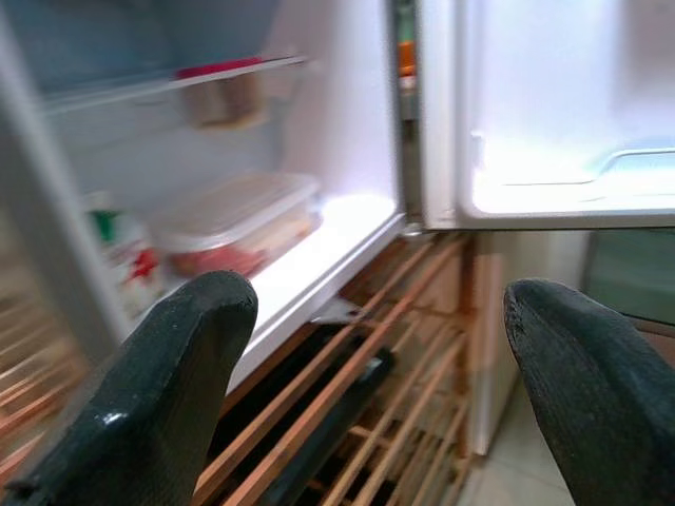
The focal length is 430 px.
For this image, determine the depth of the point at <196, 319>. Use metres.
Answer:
0.07
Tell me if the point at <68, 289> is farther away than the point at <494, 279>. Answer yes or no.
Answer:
No.
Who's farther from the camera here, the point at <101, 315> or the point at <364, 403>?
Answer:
point at <364, 403>
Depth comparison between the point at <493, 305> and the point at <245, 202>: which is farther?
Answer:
point at <493, 305>
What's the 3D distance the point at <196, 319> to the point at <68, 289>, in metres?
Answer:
0.20
